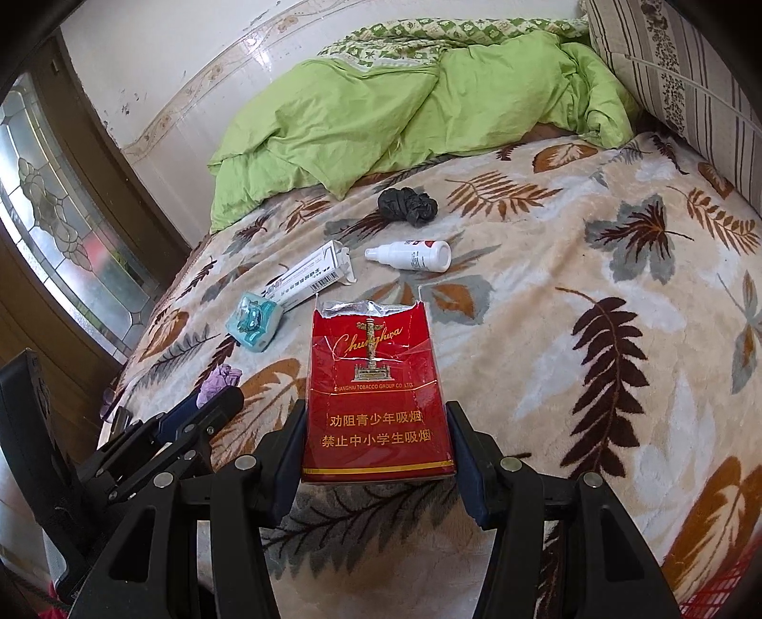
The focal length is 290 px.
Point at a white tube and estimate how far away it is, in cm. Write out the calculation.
Location: (403, 254)
Endpoints: (407, 269), (408, 240)
Apparent size = √((408 − 407)² + (269 − 240)²) = 29 px
Physical size ≈ 2.8 cm
Depth = focal length × physical size ÷ apparent size = 290 × 2.8 ÷ 29 = 28.0 cm
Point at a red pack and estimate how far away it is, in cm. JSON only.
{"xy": [376, 422], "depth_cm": 9.9}
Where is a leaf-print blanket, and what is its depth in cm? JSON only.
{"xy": [596, 308], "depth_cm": 17.4}
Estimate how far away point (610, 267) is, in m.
0.189
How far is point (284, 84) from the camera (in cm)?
48.3
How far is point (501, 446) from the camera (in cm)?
14.6
